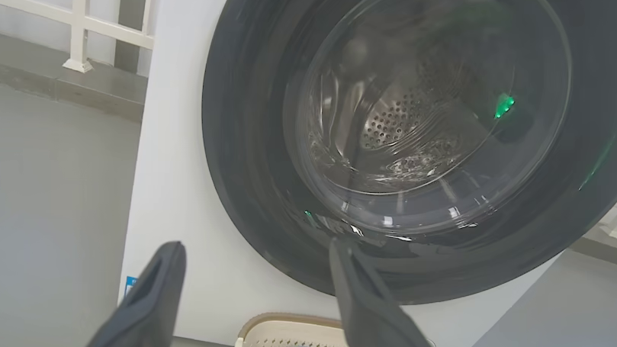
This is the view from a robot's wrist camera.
Not the pixel distance, the real one: how far is the surface at (104, 90) from the surface at (46, 47) in cm? No need to be exact. -> 28
Depth order question: does the surface at (104, 90) come after the surface at (239, 293) going away from the camera? (yes/no) -> Yes.
Does the camera see the surface at (600, 38) at a greater distance than the surface at (402, 166)? (yes/no) -> No.
Is the surface at (46, 47) or the surface at (429, 57) the nearer one? -> surface at (429, 57)
Tell me the distance from the camera to the surface at (267, 265). [cm] No need to be exact. -> 50
Find the distance between the surface at (239, 293) and the surface at (267, 265). [cm] No need to be exact. -> 7
